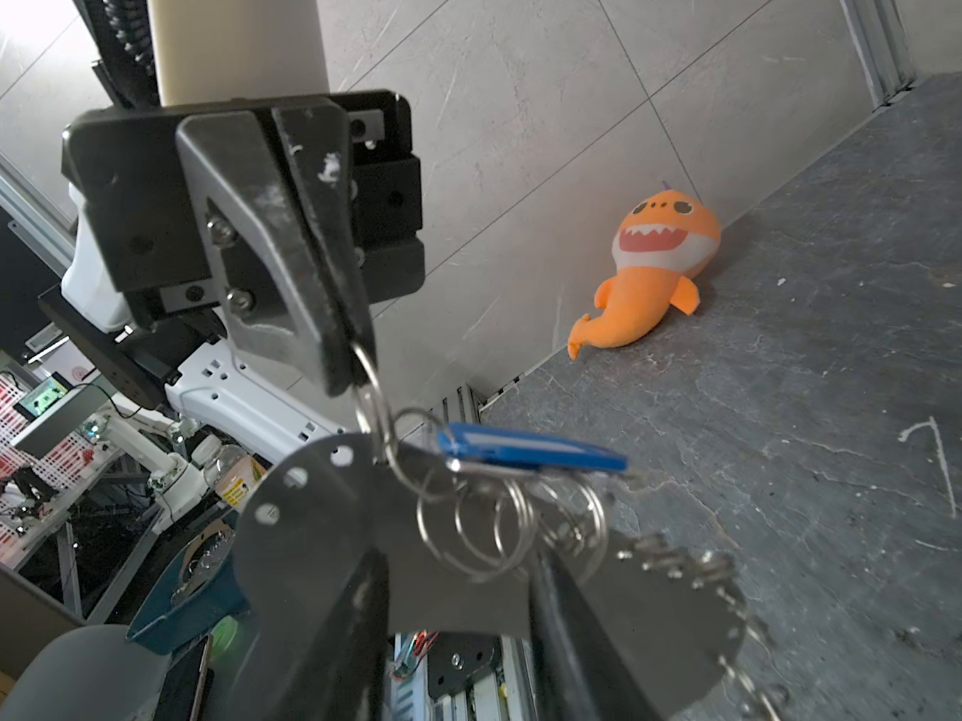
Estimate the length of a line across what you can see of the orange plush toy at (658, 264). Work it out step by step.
Physical span ≈ 18.6 cm
Endpoints: (621, 345), (690, 197)
Apparent span = √((690 - 621)² + (345 - 197)²) = 163 px
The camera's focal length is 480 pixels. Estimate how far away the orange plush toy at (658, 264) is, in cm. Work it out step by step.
Distance = focal length · physical span / apparent span = 480 · 18.6 / 163 = 54.8 cm
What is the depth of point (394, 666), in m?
0.445
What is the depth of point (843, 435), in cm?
34.7
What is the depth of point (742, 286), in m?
0.531
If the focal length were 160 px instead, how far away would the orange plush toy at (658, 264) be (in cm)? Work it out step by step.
Distance = focal length · physical span / apparent span = 160 · 18.6 / 163 = 18.3 cm
